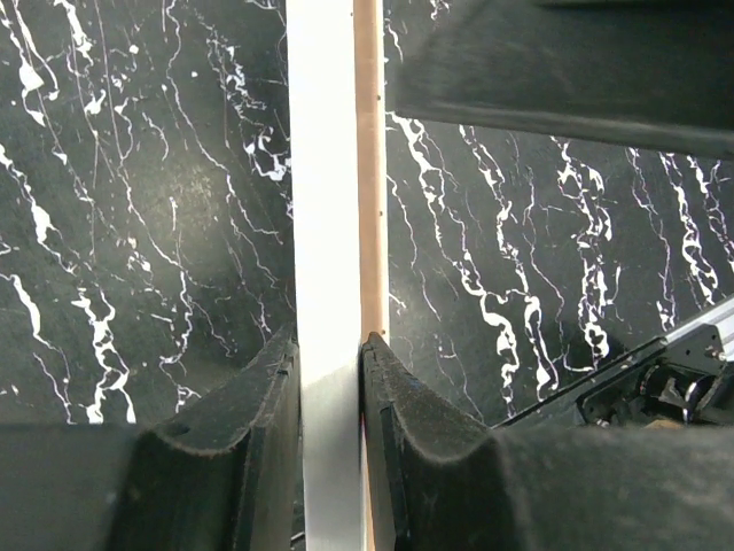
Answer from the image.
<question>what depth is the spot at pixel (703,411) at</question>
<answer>approx. 47.3 centimetres</answer>
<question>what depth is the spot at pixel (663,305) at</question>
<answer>approx. 57.4 centimetres</answer>
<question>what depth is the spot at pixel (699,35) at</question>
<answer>approx. 8.3 centimetres</answer>
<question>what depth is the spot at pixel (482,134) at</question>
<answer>approx. 48.6 centimetres</answer>
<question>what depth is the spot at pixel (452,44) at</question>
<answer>approx. 10.5 centimetres</answer>
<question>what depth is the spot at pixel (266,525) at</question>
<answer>approx. 6.9 centimetres</answer>
